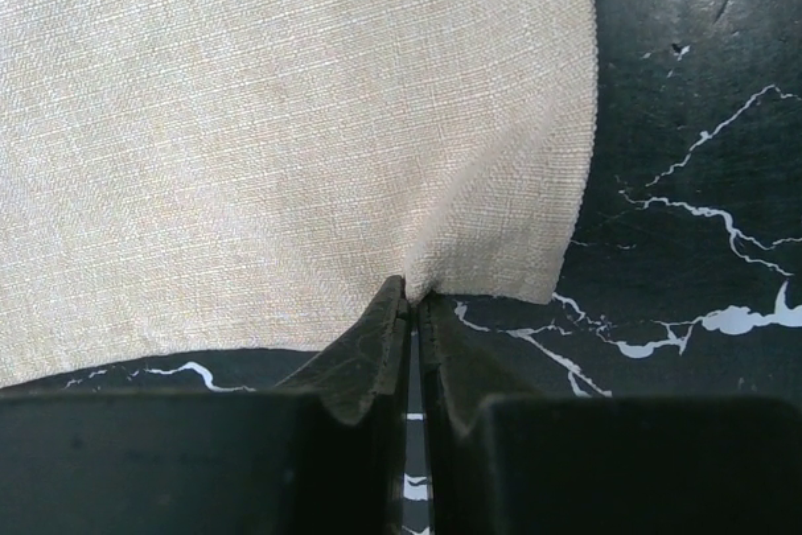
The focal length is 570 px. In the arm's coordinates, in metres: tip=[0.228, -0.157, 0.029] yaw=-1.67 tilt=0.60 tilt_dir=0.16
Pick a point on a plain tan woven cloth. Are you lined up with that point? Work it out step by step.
Plain tan woven cloth: at (233, 106)
Going straight down, the gripper lands at: (423, 270)
Gap right in the picture ≈ -0.054 m
Gap up in the picture ≈ 0.045 m
Picture right, in the arm's axes = (cos(yaw), sin(yaw)) = (cos(-1.67), sin(-1.67)) = (-0.099, -0.995)
Picture up, in the arm's axes = (-sin(yaw), cos(yaw)) = (0.995, -0.099)
Move = gap right × picture right + gap up × picture up = -0.054 × (-0.099, -0.995) + 0.045 × (0.995, -0.099) = (0.050, 0.049) m
New position = tip + move = (0.228, -0.157) + (0.050, 0.049) = (0.278, -0.108) m
Length of the move = √(0.050² + 0.049²) = 0.070 m
Lined up (within 0.02 m)? 0.070 ≥ 0.02, so no
